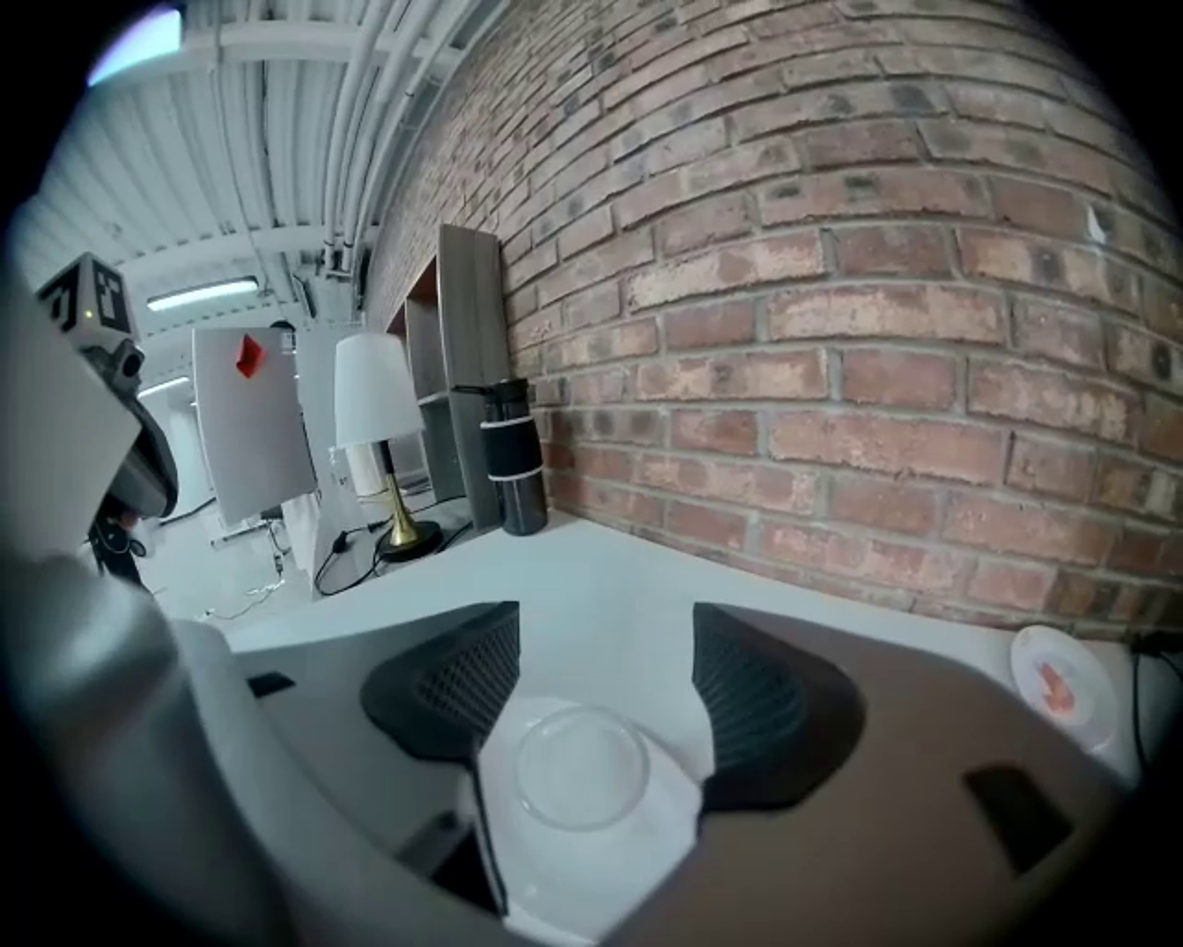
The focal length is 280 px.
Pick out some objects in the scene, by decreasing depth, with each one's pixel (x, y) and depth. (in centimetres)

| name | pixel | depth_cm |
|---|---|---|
| gray wooden shelf | [451, 320] | 43.6 |
| black bottle | [511, 439] | 40.6 |
| table lamp | [376, 402] | 35.9 |

